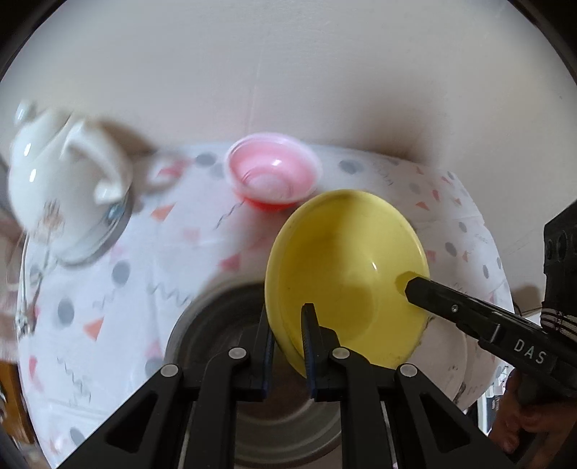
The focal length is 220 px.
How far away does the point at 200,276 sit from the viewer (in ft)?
0.715

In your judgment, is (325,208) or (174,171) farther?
(174,171)

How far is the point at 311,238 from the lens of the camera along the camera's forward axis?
143mm

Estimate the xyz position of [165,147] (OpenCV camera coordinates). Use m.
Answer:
(-0.187, -0.160, 0.280)

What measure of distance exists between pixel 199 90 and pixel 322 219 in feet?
0.814

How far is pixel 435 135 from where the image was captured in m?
0.386

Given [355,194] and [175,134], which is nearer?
[355,194]

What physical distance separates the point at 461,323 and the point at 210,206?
27.4cm

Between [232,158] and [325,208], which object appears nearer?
[325,208]

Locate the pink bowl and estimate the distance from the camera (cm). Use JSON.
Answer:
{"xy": [273, 175], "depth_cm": 29.9}

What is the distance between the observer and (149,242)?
0.719ft

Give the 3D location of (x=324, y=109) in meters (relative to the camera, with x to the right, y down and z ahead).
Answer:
(0.062, -0.226, 0.302)

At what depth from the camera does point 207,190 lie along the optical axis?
0.266m

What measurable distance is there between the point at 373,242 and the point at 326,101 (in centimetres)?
26.2

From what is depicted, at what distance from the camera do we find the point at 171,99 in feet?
0.700

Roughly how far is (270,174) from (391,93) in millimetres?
263

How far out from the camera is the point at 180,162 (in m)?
0.277

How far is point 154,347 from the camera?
175mm

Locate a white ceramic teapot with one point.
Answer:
(61, 169)
